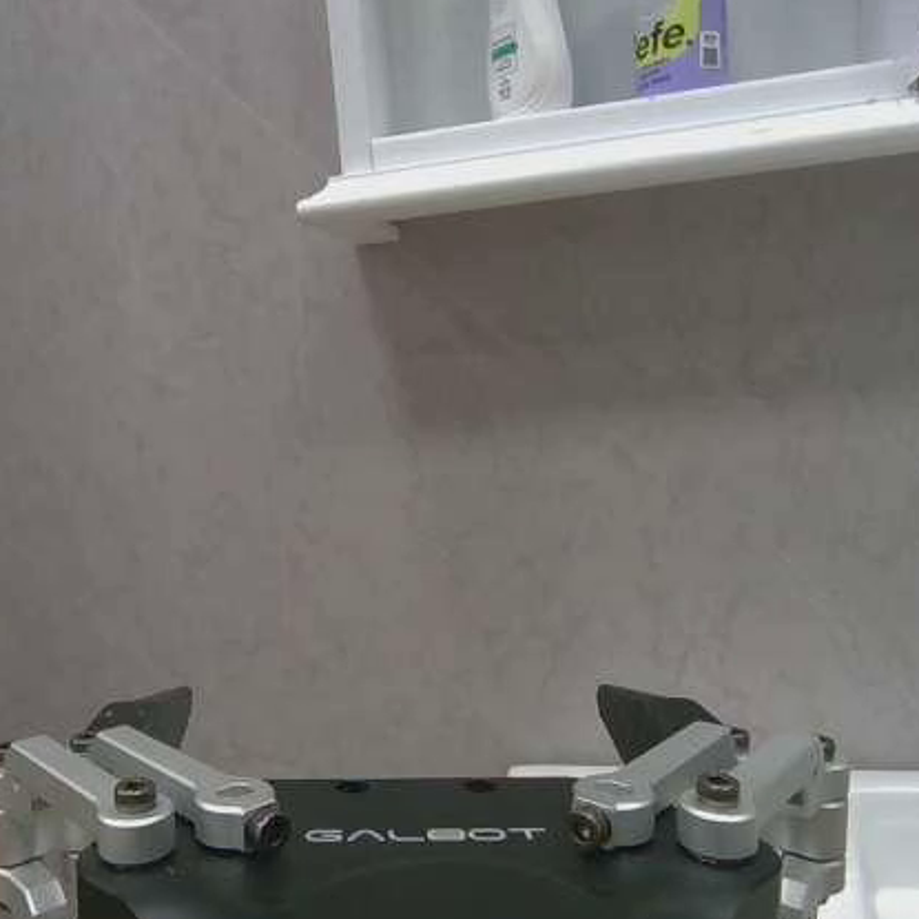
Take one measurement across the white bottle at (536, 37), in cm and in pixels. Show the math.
Physical span ≈ 3.9 cm
Edges: (489, 38), (562, 37)
Span in the image = √((562 - 489)² + (38 - 37)²) = 73 px
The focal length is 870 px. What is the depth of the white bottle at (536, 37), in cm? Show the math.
Distance from the camera = focal length × physical span / span in the image = 870 × 3.9 / 73 = 46.5 cm
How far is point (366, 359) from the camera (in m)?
0.59
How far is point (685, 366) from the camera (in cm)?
54.7
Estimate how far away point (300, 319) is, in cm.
60.1
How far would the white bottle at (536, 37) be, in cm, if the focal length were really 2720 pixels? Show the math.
Distance from the camera = focal length × physical span / span in the image = 2720 × 3.9 / 73 = 145.3 cm
